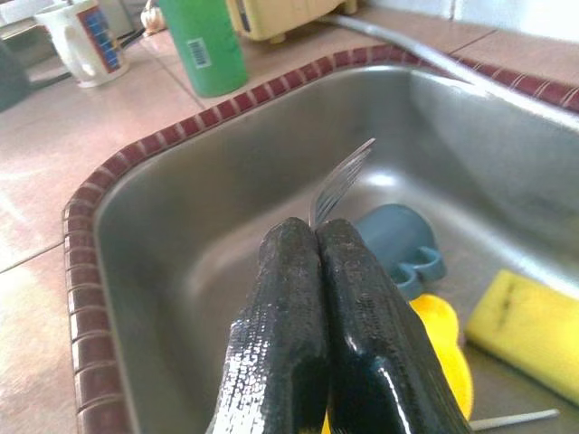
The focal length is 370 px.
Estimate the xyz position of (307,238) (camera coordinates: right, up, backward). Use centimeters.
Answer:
(0.4, -0.6, -8.4)

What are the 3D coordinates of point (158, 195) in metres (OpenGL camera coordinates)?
(-0.122, 0.015, -0.340)

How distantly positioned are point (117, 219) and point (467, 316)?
0.299 meters

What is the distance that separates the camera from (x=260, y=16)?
1.248ft

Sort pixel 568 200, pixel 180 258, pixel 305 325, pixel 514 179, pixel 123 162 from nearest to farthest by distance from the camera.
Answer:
pixel 305 325, pixel 568 200, pixel 514 179, pixel 123 162, pixel 180 258

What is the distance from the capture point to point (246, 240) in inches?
15.98

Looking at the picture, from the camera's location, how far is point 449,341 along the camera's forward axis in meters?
0.237

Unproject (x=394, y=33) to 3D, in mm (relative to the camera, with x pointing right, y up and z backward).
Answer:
(106, 177, -358)

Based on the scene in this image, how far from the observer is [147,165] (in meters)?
0.330

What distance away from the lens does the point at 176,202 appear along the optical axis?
35.4 centimetres

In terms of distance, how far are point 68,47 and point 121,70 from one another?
0.065m

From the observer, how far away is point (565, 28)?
0.951 feet

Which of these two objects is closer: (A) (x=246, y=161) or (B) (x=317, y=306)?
(B) (x=317, y=306)

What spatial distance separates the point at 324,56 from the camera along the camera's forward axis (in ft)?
1.248

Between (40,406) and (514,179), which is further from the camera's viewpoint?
(514,179)

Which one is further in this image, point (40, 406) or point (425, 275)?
point (425, 275)

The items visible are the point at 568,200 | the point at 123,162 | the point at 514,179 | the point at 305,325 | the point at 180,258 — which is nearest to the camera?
the point at 305,325

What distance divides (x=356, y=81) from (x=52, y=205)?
30.0 cm

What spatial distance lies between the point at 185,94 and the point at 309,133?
14.1 cm

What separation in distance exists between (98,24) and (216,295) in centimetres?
36.9

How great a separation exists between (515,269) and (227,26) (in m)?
0.338

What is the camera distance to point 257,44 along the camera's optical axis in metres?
0.445

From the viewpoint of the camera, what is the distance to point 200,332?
1.139 feet
